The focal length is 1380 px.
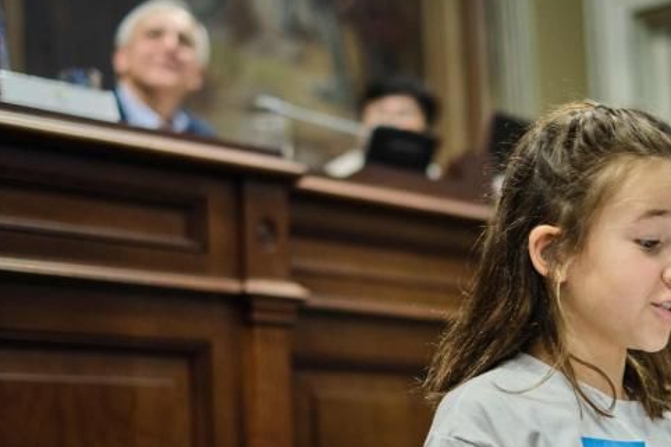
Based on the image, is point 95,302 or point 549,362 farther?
point 95,302

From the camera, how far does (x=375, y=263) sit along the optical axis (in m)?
3.81

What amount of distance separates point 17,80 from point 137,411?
83cm

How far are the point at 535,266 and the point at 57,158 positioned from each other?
149cm

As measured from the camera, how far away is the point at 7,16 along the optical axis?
615cm

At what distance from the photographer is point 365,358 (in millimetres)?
3644

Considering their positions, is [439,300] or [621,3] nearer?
[439,300]

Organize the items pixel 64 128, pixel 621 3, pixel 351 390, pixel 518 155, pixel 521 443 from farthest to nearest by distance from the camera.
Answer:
pixel 621 3, pixel 351 390, pixel 64 128, pixel 518 155, pixel 521 443

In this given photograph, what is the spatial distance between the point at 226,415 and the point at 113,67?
363cm

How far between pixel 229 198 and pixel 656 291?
175 centimetres

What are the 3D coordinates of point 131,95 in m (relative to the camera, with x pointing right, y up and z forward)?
(-0.85, 0.53, 5.74)

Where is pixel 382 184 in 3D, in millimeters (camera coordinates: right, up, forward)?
(136, 113, 4008)

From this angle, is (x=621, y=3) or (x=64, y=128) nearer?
(x=64, y=128)

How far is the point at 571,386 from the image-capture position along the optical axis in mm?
1797

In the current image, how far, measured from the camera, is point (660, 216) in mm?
1794

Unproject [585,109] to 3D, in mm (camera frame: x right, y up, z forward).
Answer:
(362, 165, 2000)

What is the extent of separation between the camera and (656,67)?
8.49m

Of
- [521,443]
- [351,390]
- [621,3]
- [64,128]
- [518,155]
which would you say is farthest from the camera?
[621,3]

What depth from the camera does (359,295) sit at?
3.72 metres

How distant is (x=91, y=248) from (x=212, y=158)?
39 cm

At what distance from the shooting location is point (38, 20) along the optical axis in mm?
6302

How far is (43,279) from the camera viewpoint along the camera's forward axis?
9.69ft

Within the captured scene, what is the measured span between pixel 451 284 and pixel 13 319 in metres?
1.51
